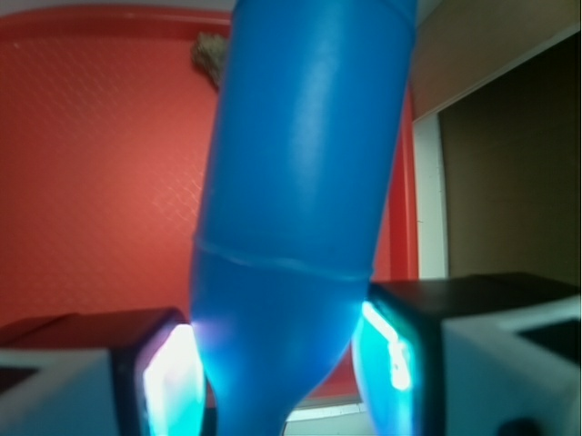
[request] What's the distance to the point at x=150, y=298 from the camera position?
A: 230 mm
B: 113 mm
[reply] A: 230 mm
